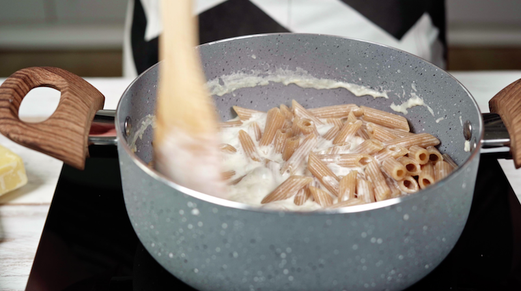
Prompt: Tell me the width of the penne pasta located at (415, 141) in the real world.
Response: 0.9 cm

Prompt: Given the penne pasta located at (415, 141) and the stainless steel pot rim located at (290, 213), return the one closer to the camera.
Response: the stainless steel pot rim

Prompt: Determine the length of the stainless steel pot rim located at (290, 213).
Response: 20.9 cm

